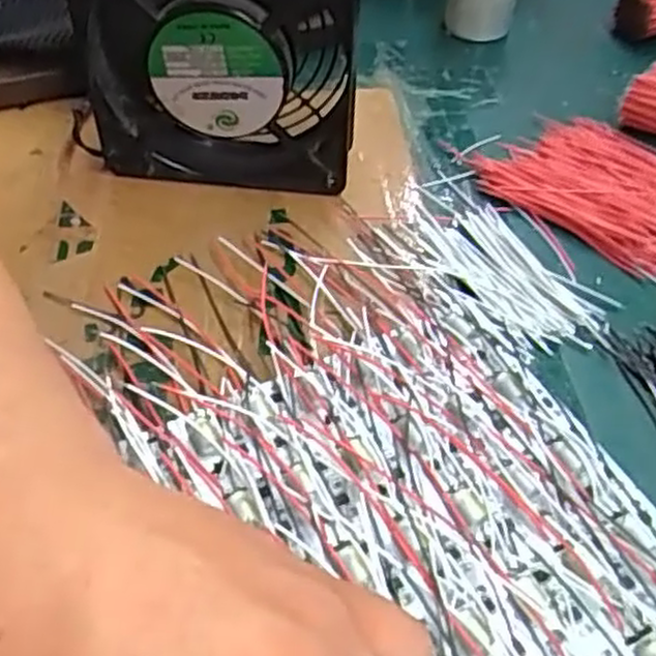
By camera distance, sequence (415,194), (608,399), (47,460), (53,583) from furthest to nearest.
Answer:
(415,194)
(608,399)
(47,460)
(53,583)

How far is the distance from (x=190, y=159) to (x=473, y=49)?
0.677ft

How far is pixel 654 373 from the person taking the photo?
1.033 feet

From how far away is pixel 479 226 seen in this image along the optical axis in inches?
14.66

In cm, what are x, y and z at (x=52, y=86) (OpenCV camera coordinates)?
(-15.0, -13.1, 42.6)

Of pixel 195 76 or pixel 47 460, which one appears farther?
pixel 195 76

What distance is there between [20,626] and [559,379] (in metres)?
0.233

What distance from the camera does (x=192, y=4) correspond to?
32.6cm

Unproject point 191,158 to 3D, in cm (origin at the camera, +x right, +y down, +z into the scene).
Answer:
(-6.9, -8.5, 39.4)

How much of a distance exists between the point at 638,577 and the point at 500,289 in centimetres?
13.5

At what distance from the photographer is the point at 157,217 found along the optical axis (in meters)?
0.379

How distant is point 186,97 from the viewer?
35.5 centimetres

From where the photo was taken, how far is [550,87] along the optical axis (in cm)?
45.6

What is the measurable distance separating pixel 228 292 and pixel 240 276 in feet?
0.036

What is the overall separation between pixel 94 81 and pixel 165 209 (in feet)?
0.217

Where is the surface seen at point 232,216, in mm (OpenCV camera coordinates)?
(-46, -54, 378)

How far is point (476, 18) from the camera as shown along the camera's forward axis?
484mm

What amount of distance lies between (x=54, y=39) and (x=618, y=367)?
326mm

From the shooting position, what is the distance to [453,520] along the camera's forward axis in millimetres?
261

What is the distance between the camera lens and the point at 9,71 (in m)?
0.418

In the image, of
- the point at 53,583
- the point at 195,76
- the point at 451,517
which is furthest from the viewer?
the point at 195,76

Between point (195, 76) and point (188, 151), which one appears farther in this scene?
point (188, 151)

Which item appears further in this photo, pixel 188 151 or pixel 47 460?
pixel 188 151
